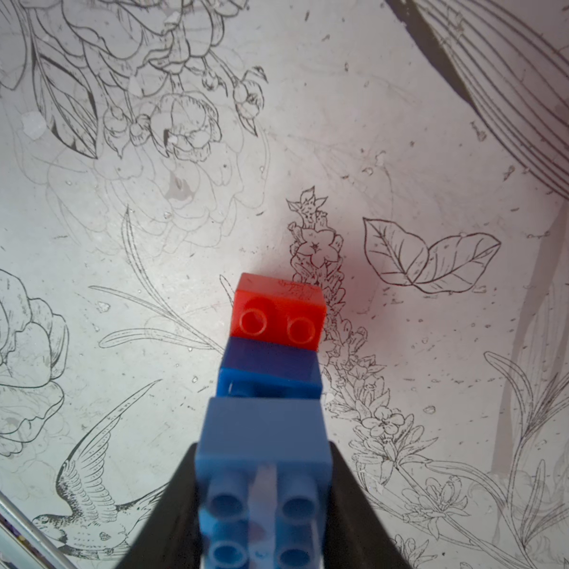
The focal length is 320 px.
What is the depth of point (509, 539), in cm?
21.4
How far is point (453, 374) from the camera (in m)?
0.18
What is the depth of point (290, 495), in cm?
7.0
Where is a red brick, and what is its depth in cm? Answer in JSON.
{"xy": [277, 317], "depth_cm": 10.9}
